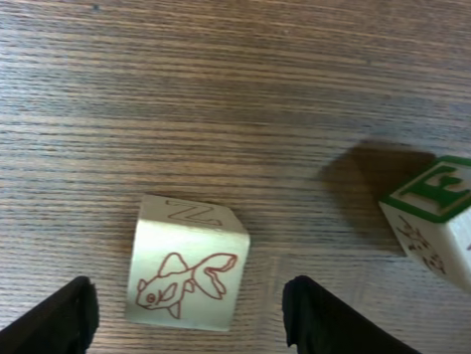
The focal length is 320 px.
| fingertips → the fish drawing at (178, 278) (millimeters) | 13 |
